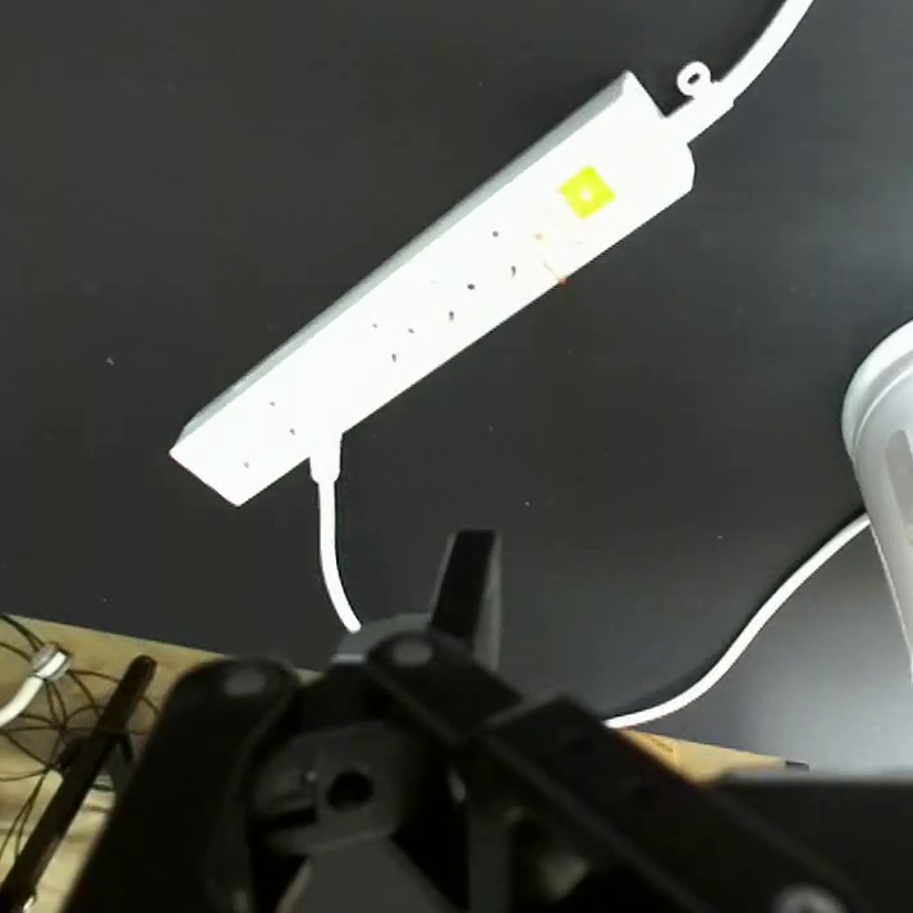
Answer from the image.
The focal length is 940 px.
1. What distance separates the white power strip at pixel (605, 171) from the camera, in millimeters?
412
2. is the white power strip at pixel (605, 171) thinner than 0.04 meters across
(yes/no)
No.
